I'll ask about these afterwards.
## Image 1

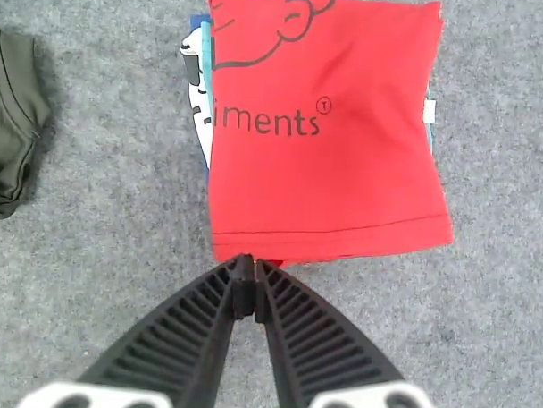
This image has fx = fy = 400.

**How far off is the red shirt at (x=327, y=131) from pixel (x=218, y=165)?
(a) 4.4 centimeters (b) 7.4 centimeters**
b

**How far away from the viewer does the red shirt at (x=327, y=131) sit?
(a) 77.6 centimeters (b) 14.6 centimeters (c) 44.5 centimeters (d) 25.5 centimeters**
d

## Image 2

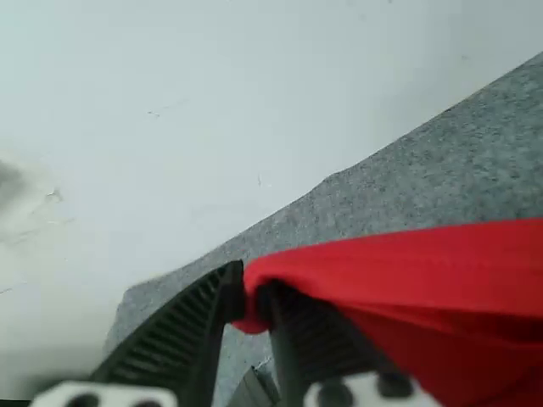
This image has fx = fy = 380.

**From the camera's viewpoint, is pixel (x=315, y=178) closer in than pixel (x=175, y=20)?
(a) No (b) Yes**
a

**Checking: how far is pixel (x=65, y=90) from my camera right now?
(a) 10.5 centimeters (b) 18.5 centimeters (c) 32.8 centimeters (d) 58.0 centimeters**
c

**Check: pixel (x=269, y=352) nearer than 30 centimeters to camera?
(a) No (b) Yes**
a

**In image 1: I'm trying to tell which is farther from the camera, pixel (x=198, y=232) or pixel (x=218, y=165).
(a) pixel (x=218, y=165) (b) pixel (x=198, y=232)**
b

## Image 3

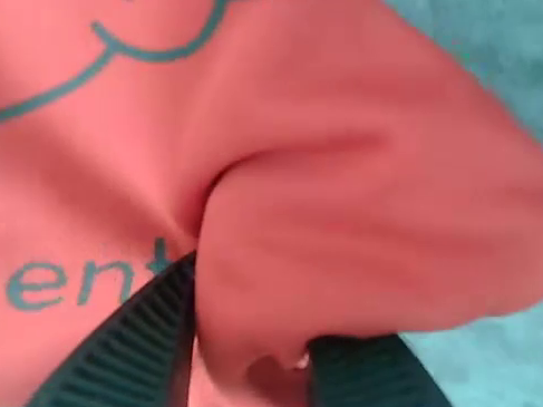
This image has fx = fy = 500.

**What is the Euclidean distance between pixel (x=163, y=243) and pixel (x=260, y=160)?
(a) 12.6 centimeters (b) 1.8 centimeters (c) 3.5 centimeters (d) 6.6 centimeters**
c

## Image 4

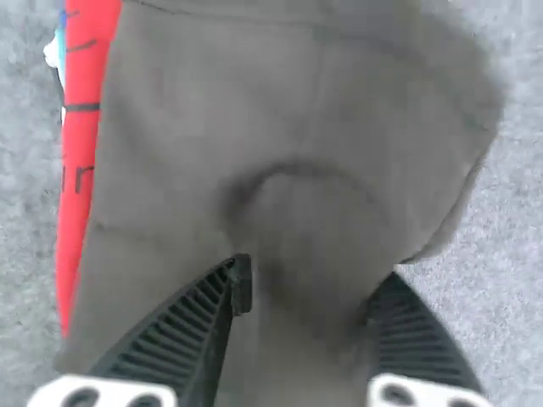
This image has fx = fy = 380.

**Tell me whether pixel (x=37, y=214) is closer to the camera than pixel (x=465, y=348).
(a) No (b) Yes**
b

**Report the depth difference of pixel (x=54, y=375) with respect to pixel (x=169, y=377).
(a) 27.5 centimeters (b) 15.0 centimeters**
b

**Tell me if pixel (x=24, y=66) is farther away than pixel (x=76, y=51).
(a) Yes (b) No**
a

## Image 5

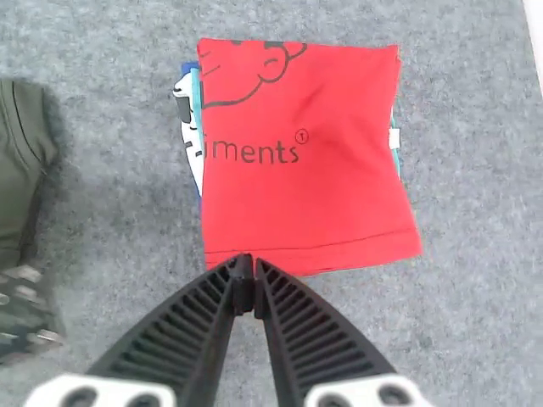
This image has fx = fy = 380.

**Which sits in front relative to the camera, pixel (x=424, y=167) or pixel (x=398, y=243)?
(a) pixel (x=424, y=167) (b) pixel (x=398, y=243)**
b

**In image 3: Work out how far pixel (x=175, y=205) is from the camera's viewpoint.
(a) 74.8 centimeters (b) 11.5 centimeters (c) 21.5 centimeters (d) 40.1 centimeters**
b

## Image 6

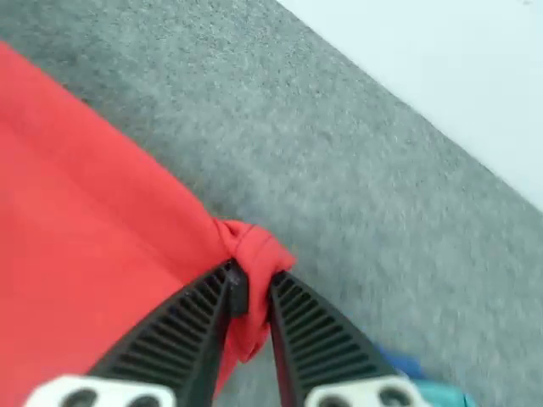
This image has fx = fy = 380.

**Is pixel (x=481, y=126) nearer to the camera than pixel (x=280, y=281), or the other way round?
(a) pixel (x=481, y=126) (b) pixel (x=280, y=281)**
b

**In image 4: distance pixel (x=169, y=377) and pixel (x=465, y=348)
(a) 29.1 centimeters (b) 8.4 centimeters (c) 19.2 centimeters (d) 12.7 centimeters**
a

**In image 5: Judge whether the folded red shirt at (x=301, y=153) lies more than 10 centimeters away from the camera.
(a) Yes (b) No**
a

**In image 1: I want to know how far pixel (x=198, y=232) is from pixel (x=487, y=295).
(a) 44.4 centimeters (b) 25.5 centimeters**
b

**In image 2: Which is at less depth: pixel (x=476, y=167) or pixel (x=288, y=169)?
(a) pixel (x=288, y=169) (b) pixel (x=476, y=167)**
b

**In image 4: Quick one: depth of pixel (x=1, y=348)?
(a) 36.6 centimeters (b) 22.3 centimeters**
b

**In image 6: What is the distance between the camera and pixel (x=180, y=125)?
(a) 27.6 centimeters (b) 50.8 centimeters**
a

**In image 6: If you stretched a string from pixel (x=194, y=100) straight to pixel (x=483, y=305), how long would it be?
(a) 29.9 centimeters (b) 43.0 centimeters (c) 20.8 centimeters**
a

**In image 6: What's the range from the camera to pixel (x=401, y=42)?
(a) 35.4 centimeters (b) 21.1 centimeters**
a

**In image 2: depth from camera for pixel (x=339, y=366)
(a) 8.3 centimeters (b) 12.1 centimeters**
a

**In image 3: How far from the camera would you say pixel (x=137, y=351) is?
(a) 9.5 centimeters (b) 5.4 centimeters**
a

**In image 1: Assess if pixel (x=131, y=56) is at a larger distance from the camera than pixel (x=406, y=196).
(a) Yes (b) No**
a

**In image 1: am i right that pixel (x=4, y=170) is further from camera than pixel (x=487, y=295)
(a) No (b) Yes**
a

